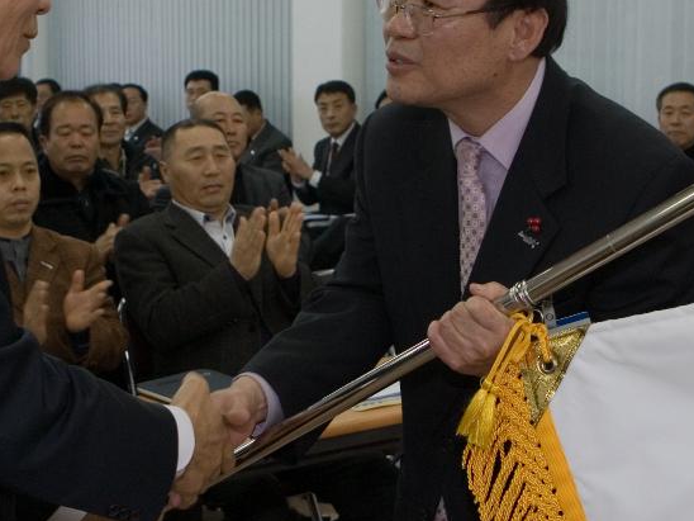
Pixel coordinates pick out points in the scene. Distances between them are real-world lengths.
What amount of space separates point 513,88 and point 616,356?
1.83ft

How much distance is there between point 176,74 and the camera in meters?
10.7

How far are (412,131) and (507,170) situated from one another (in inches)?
7.2

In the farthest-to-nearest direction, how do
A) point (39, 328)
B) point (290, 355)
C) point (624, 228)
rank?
point (39, 328)
point (290, 355)
point (624, 228)

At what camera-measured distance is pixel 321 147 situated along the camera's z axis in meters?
8.21

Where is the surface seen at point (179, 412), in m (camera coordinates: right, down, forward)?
(-0.20, 0.18, 1.66)

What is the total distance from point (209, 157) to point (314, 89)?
516 cm

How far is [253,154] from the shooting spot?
318 inches

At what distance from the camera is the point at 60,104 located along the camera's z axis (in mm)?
5018

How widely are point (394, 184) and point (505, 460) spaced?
0.61 m

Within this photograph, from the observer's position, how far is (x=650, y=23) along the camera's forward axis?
6.53 metres

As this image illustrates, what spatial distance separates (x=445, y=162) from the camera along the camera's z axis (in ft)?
6.18

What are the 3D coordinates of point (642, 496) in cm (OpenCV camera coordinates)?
(29, 23, 136)

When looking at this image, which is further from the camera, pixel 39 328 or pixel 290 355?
pixel 39 328

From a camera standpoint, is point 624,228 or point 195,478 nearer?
point 624,228

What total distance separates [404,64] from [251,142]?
6.70 metres

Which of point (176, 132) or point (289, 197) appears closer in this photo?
point (176, 132)

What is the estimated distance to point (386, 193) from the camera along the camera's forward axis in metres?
1.92

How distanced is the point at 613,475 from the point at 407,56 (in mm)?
696

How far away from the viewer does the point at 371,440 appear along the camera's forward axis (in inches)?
119

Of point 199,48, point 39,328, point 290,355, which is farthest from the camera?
point 199,48

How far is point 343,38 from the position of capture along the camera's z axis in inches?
335

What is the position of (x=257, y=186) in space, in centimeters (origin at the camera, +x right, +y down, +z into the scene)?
(-37, -31, 583)
